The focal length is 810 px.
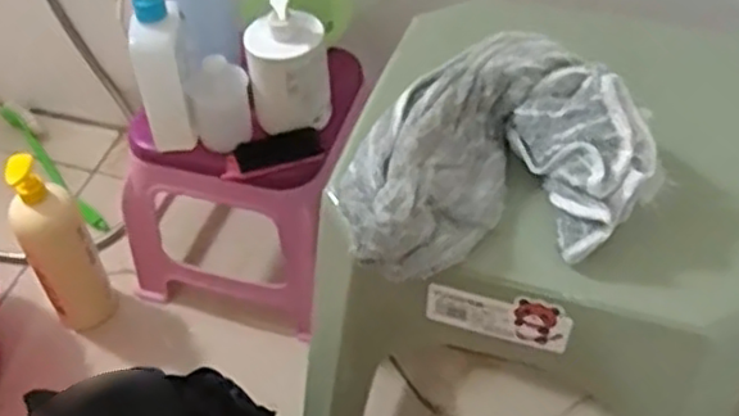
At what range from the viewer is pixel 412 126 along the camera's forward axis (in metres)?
0.520

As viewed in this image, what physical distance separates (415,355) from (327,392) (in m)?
0.387

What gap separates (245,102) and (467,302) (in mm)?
455

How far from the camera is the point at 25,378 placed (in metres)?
1.018

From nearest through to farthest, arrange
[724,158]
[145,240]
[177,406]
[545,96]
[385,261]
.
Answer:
1. [385,261]
2. [545,96]
3. [724,158]
4. [177,406]
5. [145,240]

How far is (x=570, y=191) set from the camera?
20.11 inches

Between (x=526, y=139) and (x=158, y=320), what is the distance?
27.96 inches

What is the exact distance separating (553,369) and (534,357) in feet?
0.089

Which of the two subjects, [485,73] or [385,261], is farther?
[485,73]

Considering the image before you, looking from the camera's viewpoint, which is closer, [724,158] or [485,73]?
[485,73]

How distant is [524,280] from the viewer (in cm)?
50.0

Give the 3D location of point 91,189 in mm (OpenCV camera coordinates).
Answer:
(-449, -28, 1279)

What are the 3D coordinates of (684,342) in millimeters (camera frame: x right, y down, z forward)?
(182, 79, 481)

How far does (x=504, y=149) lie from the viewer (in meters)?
0.564

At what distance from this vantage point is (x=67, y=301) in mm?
1039

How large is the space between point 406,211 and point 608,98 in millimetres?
142

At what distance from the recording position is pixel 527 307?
0.509 metres

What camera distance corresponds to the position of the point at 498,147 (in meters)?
0.560

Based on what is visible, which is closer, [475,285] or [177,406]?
[475,285]

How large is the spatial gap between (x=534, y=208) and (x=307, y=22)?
1.378 feet

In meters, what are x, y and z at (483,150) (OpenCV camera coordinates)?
(0.074, -0.036, 0.551)

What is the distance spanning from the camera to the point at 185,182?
3.067 feet

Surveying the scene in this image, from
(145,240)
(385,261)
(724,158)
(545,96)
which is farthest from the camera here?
(145,240)
